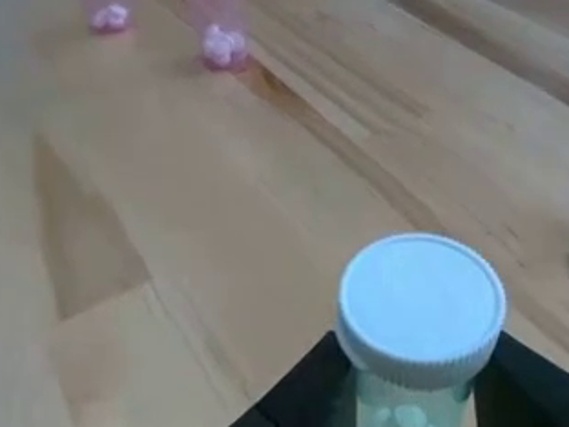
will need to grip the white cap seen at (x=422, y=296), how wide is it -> 2.4 cm
